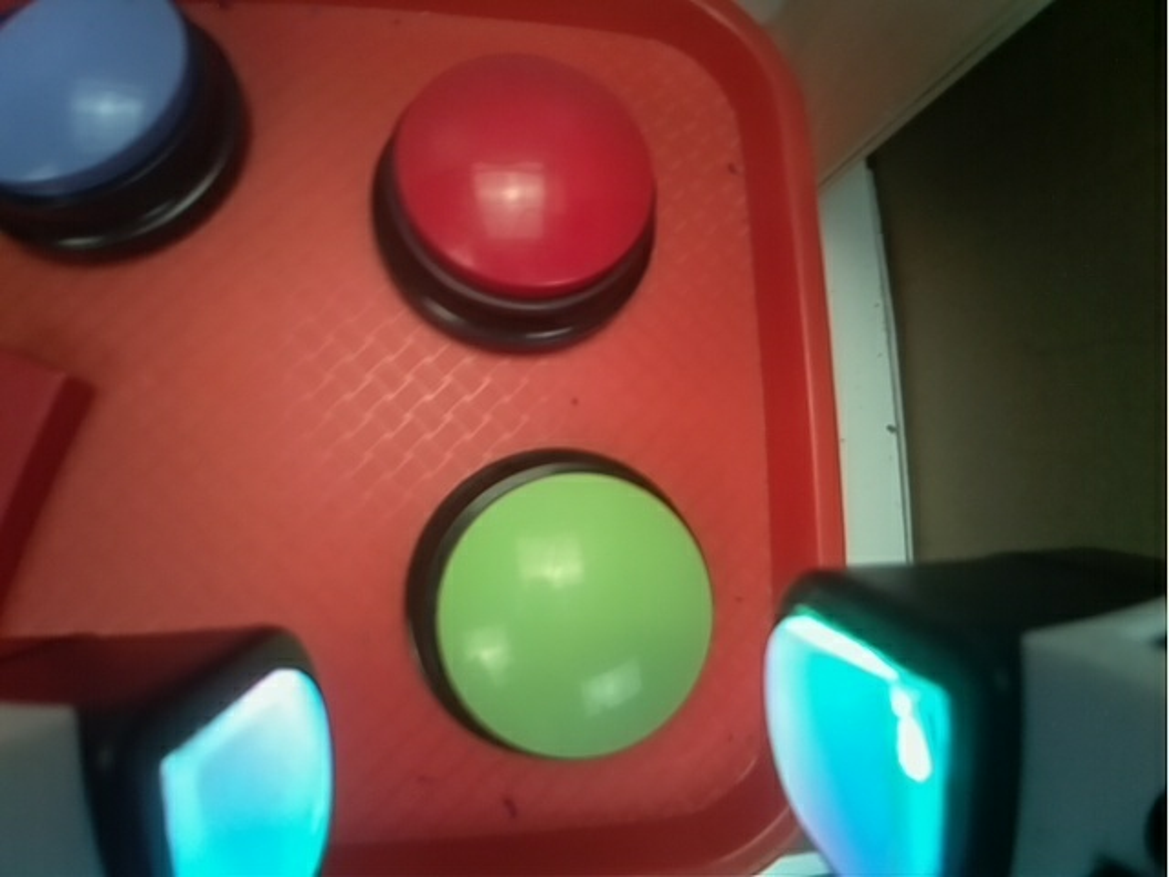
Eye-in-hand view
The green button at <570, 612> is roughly 0.070 m across.
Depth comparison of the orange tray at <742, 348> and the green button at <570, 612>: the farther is the orange tray.
